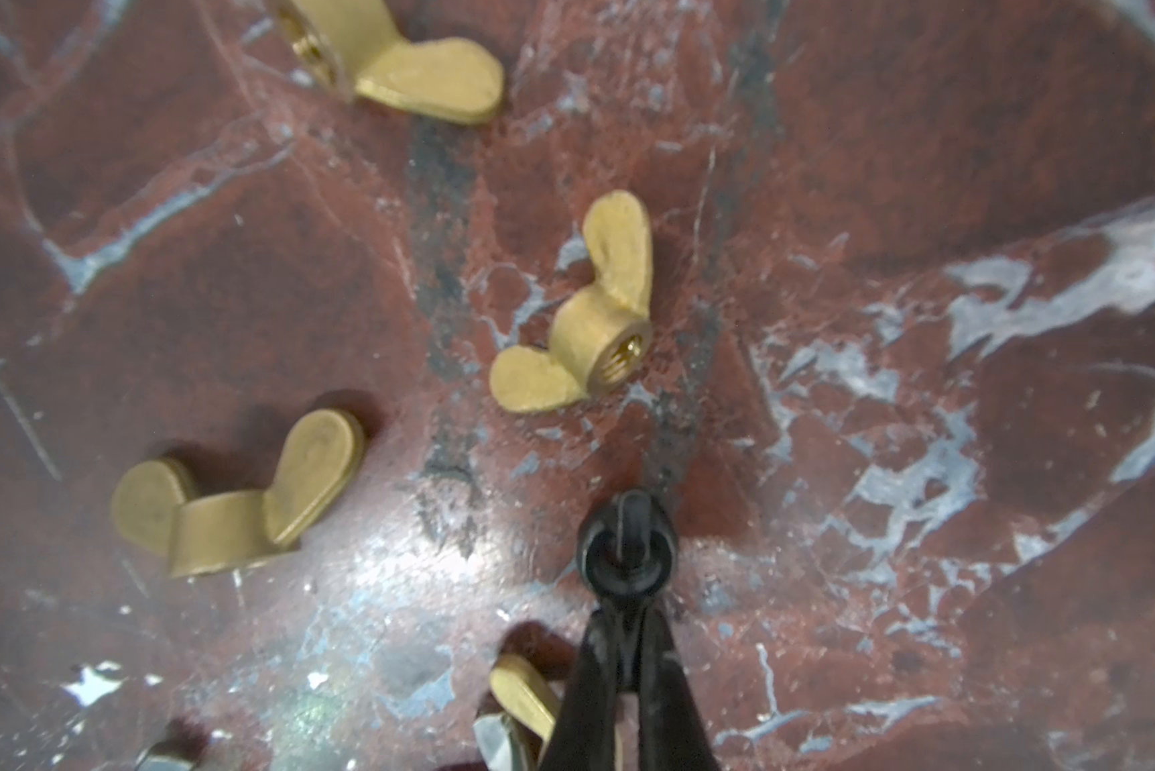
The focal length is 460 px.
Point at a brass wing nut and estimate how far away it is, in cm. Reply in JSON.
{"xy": [224, 531], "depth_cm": 7.7}
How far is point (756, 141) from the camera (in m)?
0.076
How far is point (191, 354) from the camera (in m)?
0.085
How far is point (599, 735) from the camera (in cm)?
6.3
